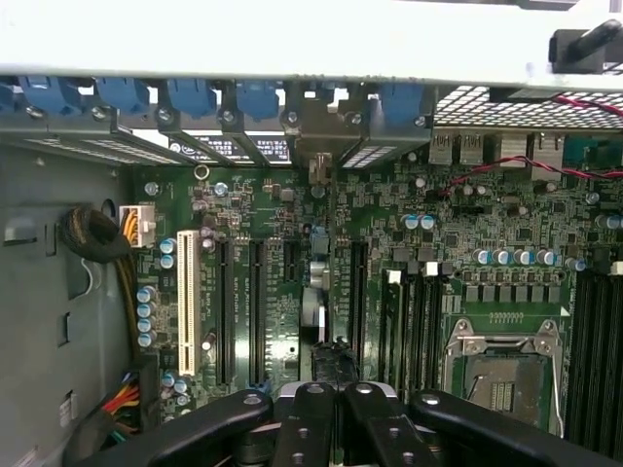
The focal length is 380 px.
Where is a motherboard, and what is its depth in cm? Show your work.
Pixel: (435, 279)
Edge pixels: (139, 281), (575, 296)
Size in pixels = sqrt((575 - 139)**2 + (296 - 281)**2) = 436 px
True size ~ 27.3 cm
Depth = focal length * true size / size in pixels = 380 * 27.3 / 436 = 23.8 cm
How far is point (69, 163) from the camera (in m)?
0.176
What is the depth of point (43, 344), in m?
0.163
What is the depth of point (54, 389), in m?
0.170
